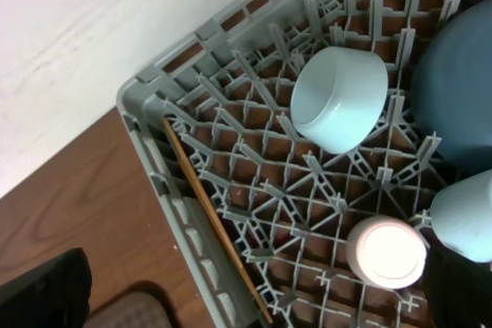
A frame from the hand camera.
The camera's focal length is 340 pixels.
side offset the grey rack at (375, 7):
138 millimeters right
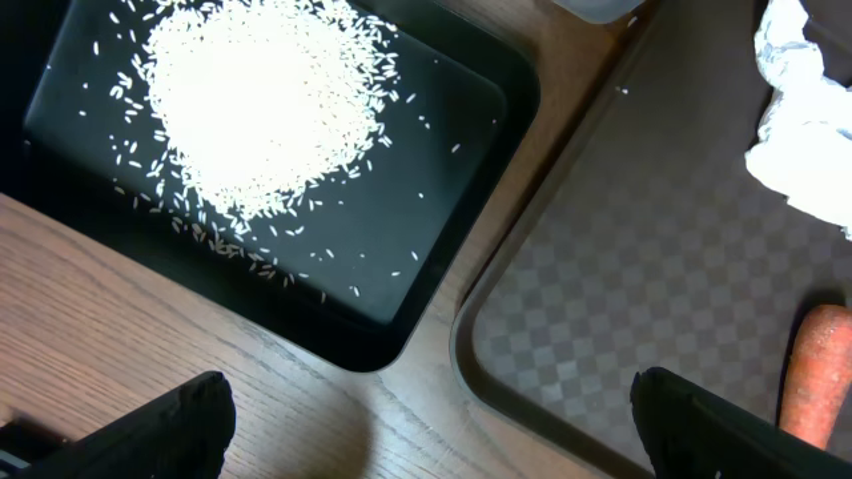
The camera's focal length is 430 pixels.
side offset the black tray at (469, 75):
23 millimeters right
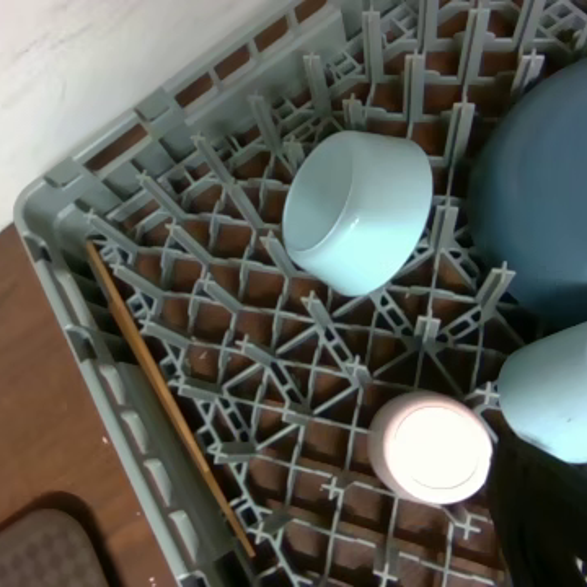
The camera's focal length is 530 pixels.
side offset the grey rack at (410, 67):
137 millimeters right
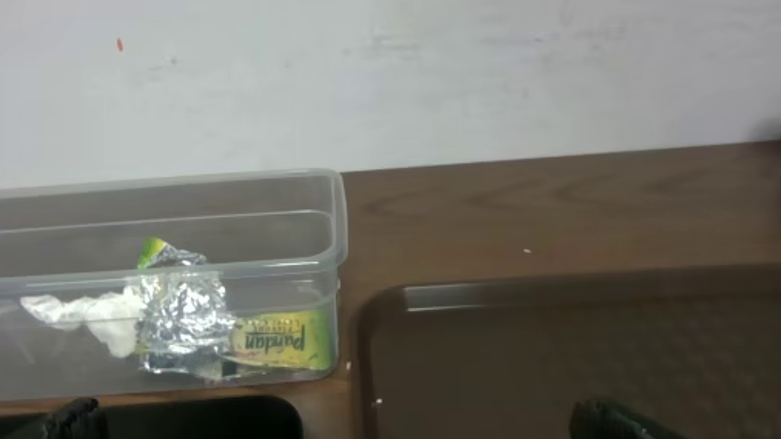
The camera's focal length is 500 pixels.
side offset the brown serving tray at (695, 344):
239 millimeters right
